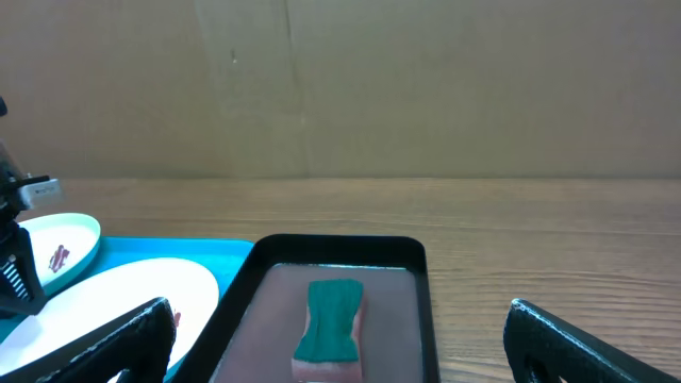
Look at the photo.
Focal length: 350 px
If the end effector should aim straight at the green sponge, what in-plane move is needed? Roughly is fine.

1 centimeter to the left and 16 centimeters down

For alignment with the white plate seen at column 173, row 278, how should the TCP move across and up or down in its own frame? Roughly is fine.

18 centimeters to the left, 18 centimeters down

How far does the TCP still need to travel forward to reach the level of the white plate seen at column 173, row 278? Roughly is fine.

~23 centimeters

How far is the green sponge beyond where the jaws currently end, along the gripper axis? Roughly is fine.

~13 centimeters

